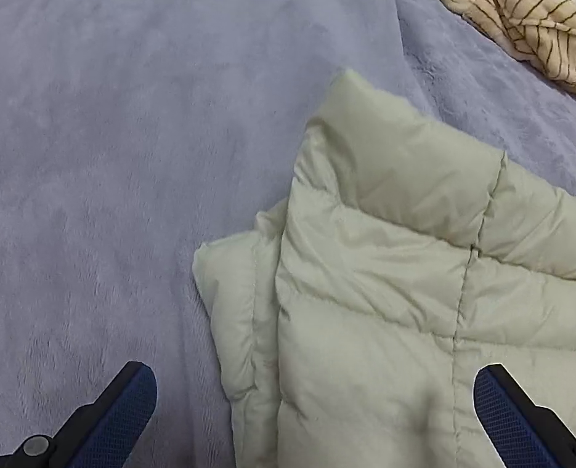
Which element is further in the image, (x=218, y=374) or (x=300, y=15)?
(x=300, y=15)

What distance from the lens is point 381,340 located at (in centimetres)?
14.1

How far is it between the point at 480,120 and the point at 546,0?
0.262 m

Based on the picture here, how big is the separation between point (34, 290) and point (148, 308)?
64 millimetres

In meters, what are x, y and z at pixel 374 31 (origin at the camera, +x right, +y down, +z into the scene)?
(0.076, -0.187, 0.304)

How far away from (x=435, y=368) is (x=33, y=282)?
0.197m

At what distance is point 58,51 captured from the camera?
22.7cm

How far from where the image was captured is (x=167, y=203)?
7.81 inches

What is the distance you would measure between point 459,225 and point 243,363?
0.111 meters

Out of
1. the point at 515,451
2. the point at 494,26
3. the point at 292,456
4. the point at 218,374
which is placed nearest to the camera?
the point at 515,451

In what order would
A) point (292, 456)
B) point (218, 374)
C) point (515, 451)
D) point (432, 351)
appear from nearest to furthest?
point (515, 451)
point (292, 456)
point (432, 351)
point (218, 374)

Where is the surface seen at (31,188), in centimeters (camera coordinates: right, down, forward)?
(-15.1, -2.8, 18.4)

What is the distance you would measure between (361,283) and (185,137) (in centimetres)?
13.8

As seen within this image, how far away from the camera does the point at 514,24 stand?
376mm

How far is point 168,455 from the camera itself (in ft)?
0.489

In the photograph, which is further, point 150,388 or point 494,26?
point 494,26

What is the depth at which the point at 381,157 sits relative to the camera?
0.480 ft

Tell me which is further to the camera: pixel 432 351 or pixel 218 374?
pixel 218 374

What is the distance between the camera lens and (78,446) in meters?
0.064

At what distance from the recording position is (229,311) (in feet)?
0.522

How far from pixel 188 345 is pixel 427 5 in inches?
17.18

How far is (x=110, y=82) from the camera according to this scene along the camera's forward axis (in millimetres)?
222

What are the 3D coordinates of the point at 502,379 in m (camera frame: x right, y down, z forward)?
(0.062, 0.042, 0.090)
